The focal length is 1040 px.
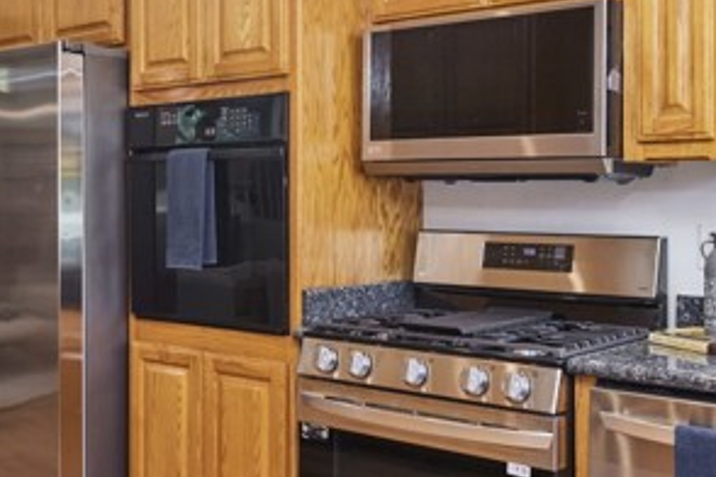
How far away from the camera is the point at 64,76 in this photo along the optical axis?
3118mm

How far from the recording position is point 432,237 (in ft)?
10.8

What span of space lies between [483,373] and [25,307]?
1549 millimetres

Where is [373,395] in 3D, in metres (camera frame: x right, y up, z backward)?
(0.04, -0.40, -2.68)

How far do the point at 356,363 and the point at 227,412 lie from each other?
543mm

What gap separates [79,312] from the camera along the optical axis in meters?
3.18

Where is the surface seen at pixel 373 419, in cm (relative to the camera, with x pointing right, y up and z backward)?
(4, -46, -266)

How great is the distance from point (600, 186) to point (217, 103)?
3.73ft

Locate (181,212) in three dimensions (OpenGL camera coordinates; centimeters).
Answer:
(-53, 8, -309)

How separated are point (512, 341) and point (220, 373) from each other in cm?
93

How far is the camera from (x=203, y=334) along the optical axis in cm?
311

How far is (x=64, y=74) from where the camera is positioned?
3117 millimetres

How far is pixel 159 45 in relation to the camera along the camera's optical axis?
10.6 ft

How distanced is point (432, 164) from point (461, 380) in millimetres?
699

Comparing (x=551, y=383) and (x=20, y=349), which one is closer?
(x=551, y=383)

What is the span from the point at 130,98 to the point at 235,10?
54 cm

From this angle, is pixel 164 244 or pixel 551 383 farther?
pixel 164 244

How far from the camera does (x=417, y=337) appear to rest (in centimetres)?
267

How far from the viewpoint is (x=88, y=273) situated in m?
3.20

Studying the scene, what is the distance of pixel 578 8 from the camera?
8.74 feet

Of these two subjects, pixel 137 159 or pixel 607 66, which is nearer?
pixel 607 66
